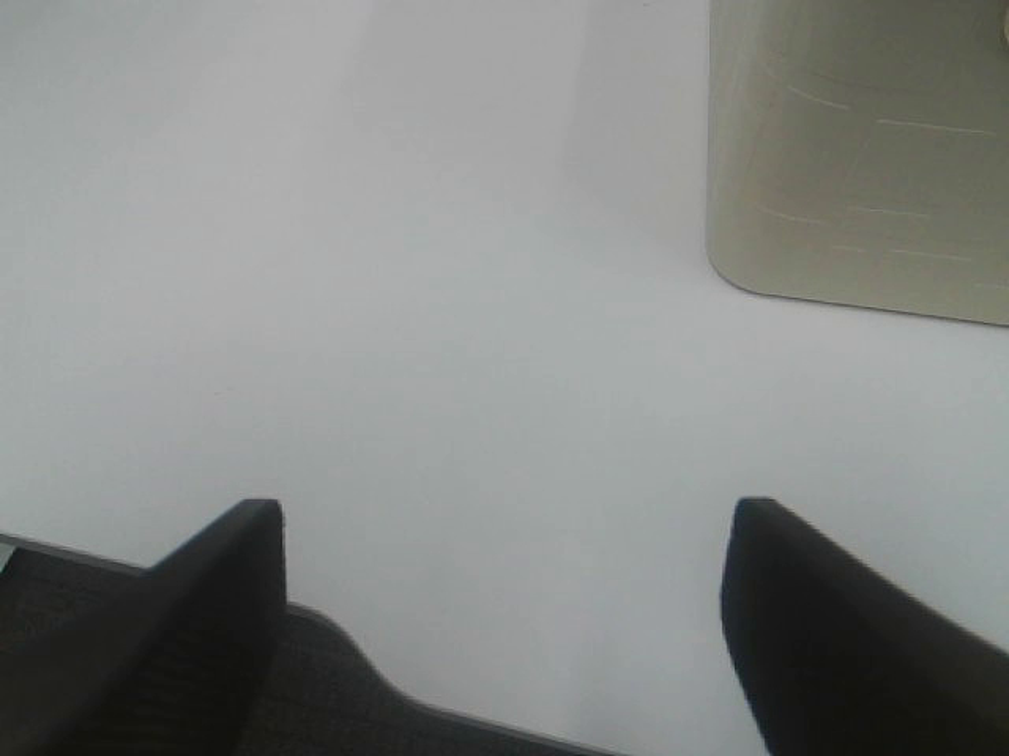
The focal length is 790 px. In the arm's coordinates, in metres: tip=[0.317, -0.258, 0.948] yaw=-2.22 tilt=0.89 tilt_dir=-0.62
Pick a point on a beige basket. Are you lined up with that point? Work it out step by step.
Beige basket: pixel (860, 150)
Spot straight below the gripper: (512, 712)
Offset right in the image ≈ 0.147 m
Offset up in the image ≈ 0.200 m
Image right, in the arm's axes = (cos(yaw), sin(yaw)) = (cos(-2.22), sin(-2.22)) = (-0.605, -0.797)
Image up, in the arm's axes = (-sin(yaw), cos(yaw)) = (0.797, -0.605)
Move = offset right × image right + offset up × image up = 0.147 × (-0.605, -0.797) + 0.200 × (0.797, -0.605) = (0.070, -0.238) m
New position = tip + move = (0.317, -0.258) + (0.070, -0.238) = (0.387, -0.496) m
Length of the move = √(0.070² + (-0.238)²) = 0.248 m
Lined up (within 0.02 m)? 0.248 ≥ 0.02, so no
